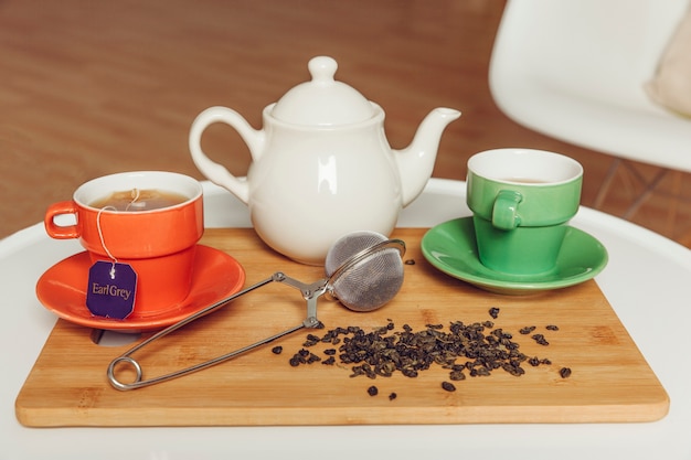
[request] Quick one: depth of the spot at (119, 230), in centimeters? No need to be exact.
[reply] 94 centimeters
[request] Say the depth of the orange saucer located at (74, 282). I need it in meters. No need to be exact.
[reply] 1.00 meters
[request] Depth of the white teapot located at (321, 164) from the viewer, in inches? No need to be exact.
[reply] 40 inches
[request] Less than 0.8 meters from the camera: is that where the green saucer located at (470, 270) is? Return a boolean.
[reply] false
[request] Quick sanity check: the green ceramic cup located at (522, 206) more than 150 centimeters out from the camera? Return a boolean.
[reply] false
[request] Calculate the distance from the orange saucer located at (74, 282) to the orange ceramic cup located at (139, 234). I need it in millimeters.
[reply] 85 millimeters
